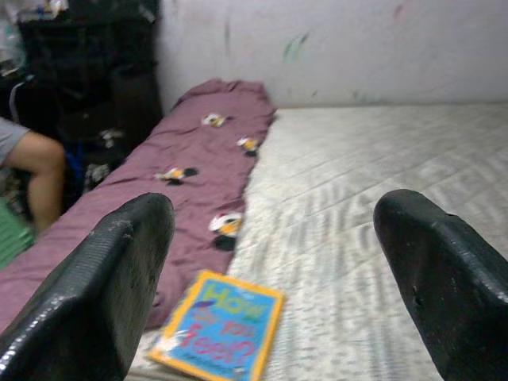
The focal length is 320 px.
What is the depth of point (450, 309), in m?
0.067
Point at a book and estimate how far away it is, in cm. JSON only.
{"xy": [216, 337], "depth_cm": 48.9}
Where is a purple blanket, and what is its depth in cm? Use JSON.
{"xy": [216, 156], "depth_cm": 106.1}
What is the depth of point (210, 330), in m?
0.499
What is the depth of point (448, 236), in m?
0.068
